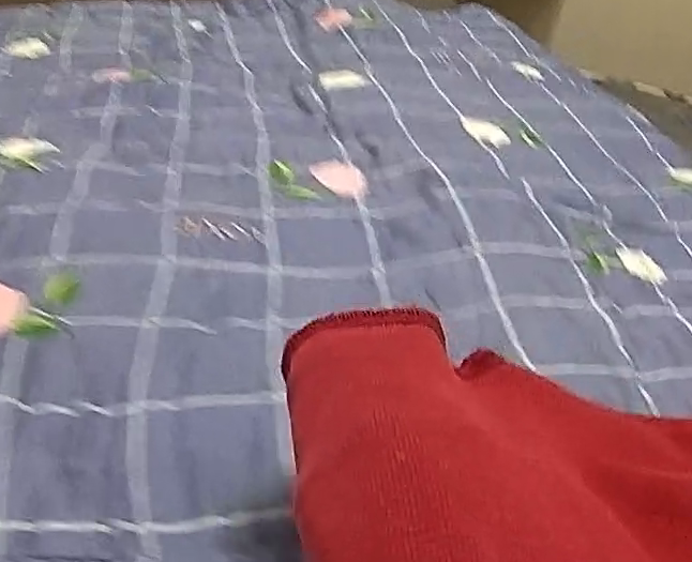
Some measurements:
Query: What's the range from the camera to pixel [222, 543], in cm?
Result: The depth of pixel [222, 543] is 29.3 cm.
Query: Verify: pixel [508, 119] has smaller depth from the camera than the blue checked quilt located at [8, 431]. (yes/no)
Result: No.
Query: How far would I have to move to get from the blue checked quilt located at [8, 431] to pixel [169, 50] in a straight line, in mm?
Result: The blue checked quilt located at [8, 431] and pixel [169, 50] sit about 622 mm from each other.
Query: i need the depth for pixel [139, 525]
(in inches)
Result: Pixel [139, 525] lies at roughly 11.6 in from the camera.
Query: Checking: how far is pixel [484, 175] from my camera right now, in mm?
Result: The depth of pixel [484, 175] is 628 mm.
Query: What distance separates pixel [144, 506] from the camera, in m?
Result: From the lens, pixel [144, 506] is about 0.304 m away.
